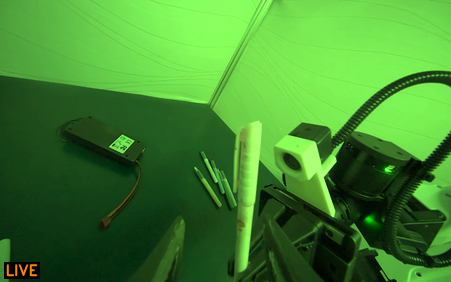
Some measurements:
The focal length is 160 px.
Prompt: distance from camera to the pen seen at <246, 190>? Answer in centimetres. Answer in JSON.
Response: {"estimate_cm": 11}

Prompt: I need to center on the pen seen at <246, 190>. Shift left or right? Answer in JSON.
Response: {"estimate": "right"}

